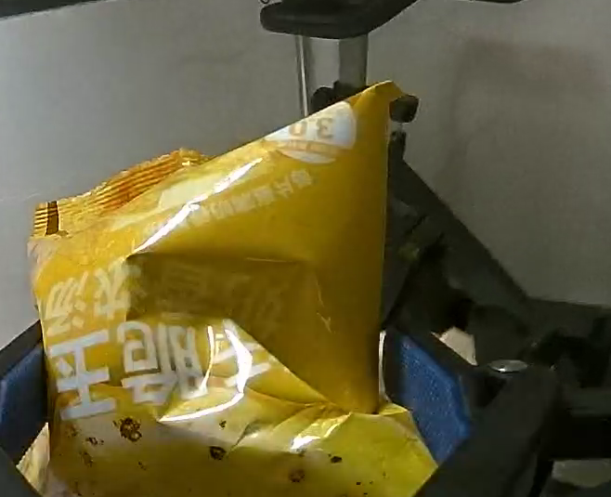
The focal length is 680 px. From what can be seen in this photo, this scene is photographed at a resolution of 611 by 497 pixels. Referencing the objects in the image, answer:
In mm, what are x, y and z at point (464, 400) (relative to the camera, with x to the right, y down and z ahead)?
(24, 23, 101)

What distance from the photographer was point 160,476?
10.7 centimetres

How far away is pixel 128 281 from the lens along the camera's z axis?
0.369ft

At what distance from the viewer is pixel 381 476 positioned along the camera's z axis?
0.345 ft

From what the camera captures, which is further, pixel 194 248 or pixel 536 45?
pixel 536 45

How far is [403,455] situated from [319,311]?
0.029m

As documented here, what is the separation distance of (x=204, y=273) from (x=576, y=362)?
1.010 meters

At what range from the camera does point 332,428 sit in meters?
0.106

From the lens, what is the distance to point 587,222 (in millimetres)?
1191

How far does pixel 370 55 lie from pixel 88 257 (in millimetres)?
1413

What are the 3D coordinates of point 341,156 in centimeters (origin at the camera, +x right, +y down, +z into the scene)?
(0.6, -1.6, 12.3)

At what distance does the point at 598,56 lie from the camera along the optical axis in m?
1.063

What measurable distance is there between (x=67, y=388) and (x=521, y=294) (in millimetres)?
1003

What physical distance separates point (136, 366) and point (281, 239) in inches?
1.27

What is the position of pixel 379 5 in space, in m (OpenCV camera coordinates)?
(0.091, -0.282, 0.780)

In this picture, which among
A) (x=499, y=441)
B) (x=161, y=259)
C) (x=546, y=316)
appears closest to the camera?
(x=499, y=441)

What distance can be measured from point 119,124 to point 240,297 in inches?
48.86

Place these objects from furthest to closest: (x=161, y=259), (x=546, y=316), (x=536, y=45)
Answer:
(x=536, y=45)
(x=546, y=316)
(x=161, y=259)

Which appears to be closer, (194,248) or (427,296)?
(194,248)

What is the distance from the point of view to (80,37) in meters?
1.209

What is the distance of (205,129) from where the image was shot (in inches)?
55.61

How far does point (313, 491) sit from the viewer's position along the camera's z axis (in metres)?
0.105
